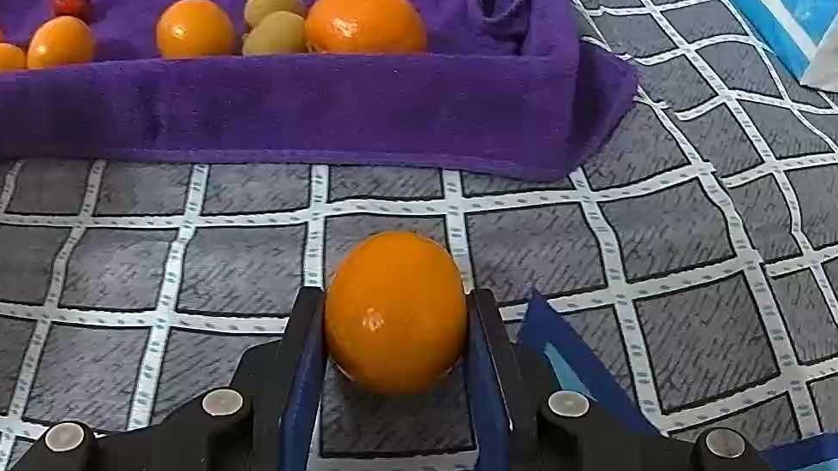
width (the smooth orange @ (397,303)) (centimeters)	2.9
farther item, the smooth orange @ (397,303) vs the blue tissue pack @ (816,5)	blue tissue pack
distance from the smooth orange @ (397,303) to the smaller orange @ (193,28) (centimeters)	13.9
